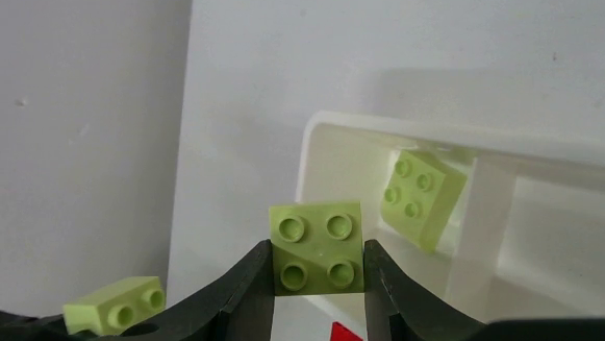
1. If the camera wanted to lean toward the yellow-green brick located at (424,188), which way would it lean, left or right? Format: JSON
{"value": "right"}
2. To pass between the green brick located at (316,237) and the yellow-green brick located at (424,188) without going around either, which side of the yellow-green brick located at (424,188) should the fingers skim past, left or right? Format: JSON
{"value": "left"}
